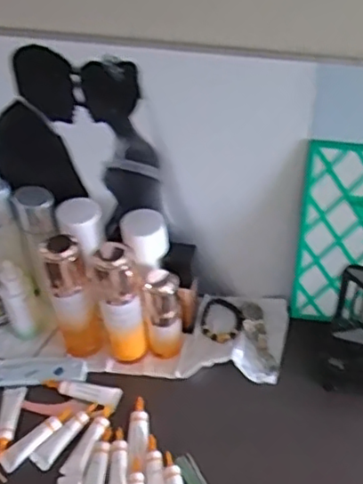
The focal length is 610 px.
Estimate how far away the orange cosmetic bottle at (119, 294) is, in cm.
66.2
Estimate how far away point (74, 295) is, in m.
0.644
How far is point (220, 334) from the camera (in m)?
0.748
